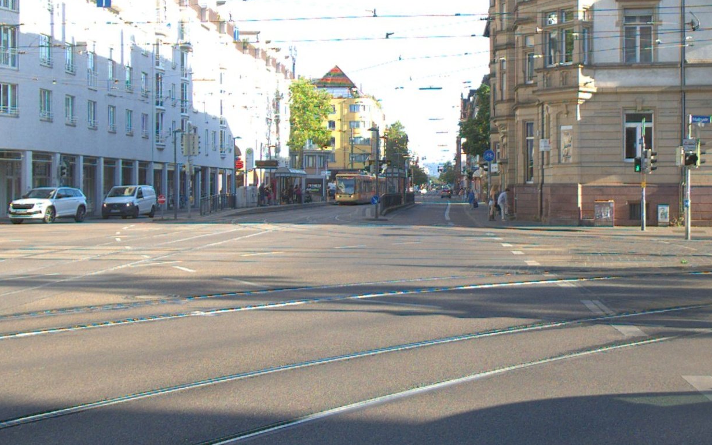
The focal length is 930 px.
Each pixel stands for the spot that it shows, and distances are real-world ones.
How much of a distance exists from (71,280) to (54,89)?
3788 cm

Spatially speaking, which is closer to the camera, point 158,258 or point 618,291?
point 618,291

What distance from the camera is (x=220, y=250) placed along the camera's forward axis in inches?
914

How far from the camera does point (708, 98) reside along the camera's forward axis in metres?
37.2

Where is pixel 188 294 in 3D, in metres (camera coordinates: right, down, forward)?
(-2.39, 0.98, 13.71)

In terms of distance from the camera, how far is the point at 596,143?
3836cm

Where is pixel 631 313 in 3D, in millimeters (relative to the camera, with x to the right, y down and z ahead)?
(3391, 1073, 11338)

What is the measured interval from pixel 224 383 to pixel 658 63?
3381cm

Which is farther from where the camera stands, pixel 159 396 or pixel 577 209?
pixel 577 209

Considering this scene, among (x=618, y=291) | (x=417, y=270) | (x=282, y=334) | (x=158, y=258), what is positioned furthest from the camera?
(x=158, y=258)

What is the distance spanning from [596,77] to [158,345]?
32059 millimetres

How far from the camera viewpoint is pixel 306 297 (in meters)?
13.3

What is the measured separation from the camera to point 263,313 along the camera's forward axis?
1134 centimetres

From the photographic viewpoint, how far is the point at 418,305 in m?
12.0

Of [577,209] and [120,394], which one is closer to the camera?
[120,394]

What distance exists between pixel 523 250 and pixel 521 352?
14.0 m

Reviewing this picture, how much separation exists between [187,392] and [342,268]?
10.2 meters

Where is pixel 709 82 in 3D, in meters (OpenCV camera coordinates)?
(14.44, -5.44, 37.11)

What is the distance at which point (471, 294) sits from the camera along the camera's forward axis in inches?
513

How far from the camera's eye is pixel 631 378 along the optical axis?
745 cm

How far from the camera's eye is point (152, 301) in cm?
1289

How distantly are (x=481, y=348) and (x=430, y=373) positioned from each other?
1.28 metres

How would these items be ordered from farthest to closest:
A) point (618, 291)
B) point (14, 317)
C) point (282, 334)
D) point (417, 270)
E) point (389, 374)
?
point (417, 270) → point (618, 291) → point (14, 317) → point (282, 334) → point (389, 374)
